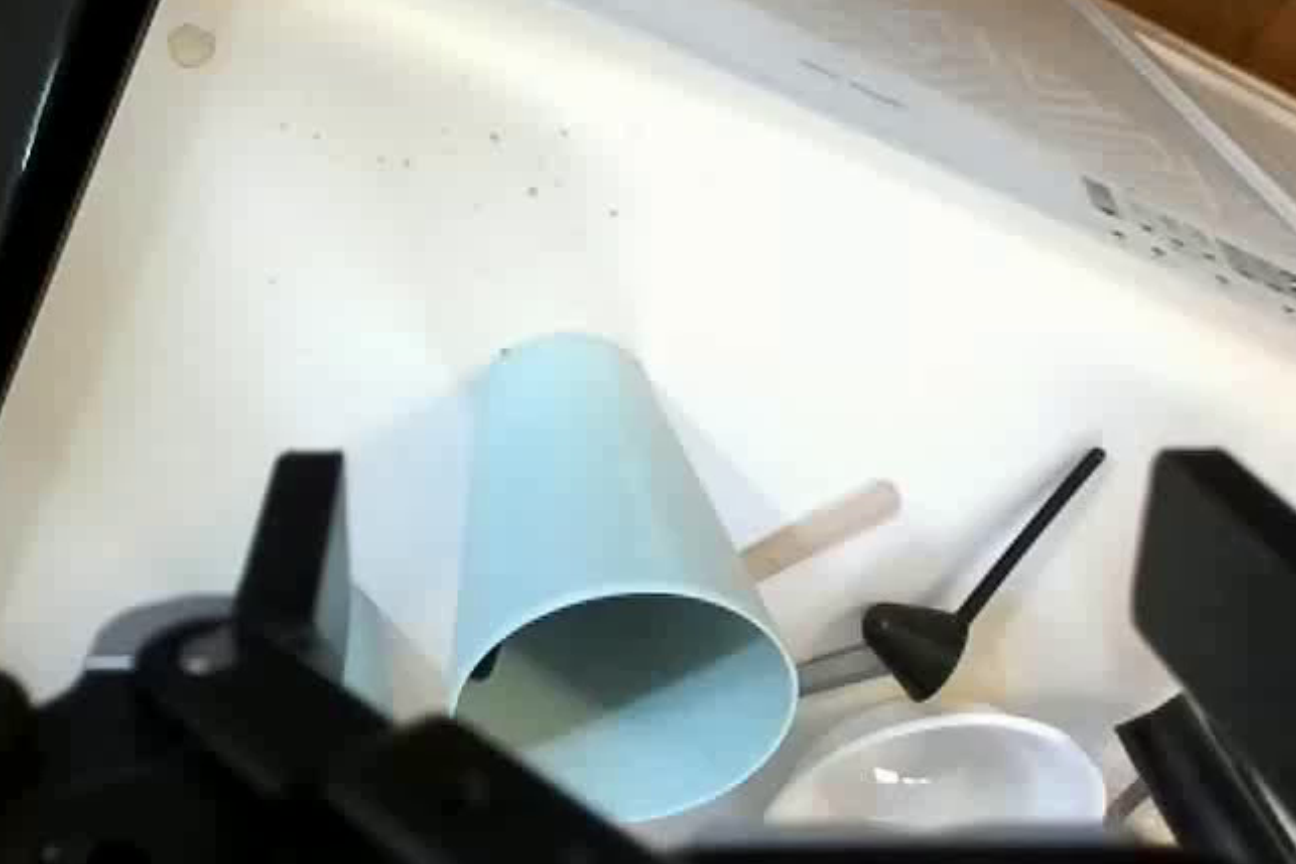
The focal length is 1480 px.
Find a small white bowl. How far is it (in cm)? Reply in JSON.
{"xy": [942, 770], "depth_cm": 59.0}
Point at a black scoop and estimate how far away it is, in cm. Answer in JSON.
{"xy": [918, 641], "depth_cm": 52.9}
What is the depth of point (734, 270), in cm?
45.2
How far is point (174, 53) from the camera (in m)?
0.394
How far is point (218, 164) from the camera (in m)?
0.417
